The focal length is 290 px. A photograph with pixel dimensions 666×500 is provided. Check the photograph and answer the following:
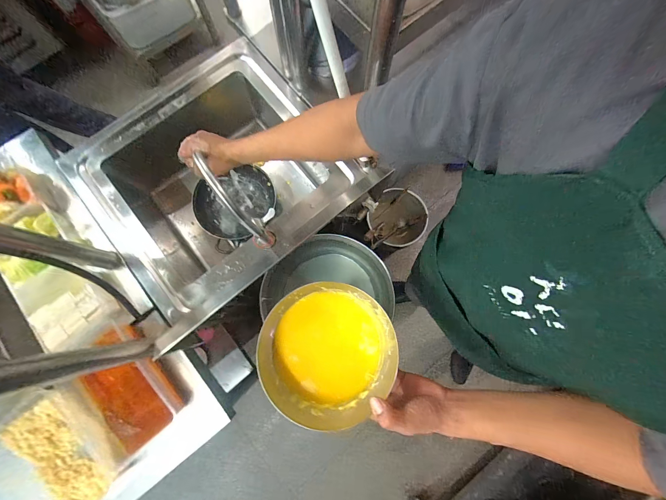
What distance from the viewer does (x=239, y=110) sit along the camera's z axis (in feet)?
3.051

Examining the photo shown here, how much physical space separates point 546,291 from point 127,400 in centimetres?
76.4

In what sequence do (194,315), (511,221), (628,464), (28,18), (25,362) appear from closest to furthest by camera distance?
1. (511,221)
2. (628,464)
3. (25,362)
4. (194,315)
5. (28,18)

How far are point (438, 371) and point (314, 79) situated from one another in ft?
4.399

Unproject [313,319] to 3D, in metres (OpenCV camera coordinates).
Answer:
(-0.030, 0.108, 0.445)

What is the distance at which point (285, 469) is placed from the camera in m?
1.386

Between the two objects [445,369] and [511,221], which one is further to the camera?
[445,369]

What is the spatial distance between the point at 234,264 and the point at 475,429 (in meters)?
0.577

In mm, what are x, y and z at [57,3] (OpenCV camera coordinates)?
(-1187, -1061, 1231)

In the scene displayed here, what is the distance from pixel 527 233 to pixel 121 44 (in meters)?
1.987

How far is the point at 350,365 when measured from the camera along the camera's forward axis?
0.439m

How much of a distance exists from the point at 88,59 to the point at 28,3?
0.848 ft

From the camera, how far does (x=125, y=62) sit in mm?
1501

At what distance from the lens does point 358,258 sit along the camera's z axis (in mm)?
1318

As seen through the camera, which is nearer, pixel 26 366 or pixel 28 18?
pixel 26 366

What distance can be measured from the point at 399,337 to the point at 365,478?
674 mm

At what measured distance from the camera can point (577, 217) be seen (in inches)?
8.20

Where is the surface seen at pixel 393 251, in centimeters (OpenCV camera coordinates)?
(30.1, 0.7, 142.0)

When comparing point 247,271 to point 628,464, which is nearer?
point 628,464

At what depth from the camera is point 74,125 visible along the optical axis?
52.08 inches

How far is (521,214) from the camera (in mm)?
251

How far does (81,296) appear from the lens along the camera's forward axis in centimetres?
62.9

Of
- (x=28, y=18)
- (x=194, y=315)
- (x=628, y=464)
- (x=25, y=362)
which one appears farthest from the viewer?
(x=28, y=18)
